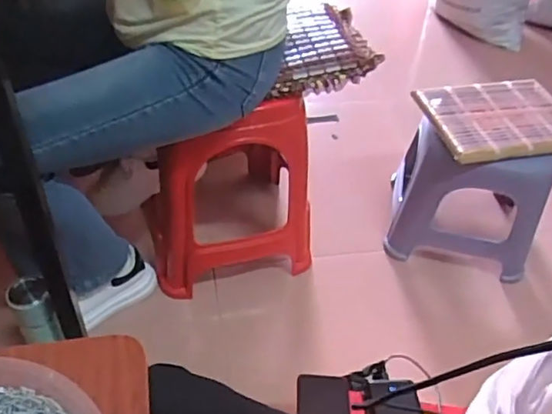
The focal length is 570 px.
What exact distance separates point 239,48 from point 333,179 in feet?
2.942

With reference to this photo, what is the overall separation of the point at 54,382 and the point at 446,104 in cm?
100.0

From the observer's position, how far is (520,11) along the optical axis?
2.078m

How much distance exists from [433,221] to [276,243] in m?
0.357

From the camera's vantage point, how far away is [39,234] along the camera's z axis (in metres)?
0.791

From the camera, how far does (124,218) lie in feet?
4.118

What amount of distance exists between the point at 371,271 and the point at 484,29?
1254 millimetres

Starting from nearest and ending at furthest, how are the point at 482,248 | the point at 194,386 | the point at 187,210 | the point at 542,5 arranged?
the point at 194,386
the point at 187,210
the point at 482,248
the point at 542,5

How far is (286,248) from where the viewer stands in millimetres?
1190

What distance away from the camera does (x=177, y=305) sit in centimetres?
117.6

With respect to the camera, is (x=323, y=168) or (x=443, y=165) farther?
(x=323, y=168)

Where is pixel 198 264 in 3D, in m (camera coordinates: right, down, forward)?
(-0.157, 0.116, 1.142)

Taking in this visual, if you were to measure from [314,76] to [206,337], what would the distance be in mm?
555

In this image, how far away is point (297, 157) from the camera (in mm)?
1066

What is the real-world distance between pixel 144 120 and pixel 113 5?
0.218 metres

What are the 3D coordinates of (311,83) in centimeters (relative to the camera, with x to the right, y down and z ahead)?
(6.3, -21.9, 100.8)

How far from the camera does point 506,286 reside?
1285 millimetres

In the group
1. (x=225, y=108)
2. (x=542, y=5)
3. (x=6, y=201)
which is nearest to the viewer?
(x=6, y=201)

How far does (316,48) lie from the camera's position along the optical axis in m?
1.055

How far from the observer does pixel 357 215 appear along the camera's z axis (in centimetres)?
175.1

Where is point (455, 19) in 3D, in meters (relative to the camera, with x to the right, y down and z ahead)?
(0.662, -0.692, 2.115)

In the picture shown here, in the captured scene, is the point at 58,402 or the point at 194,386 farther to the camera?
the point at 194,386

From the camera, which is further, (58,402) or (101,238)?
(101,238)
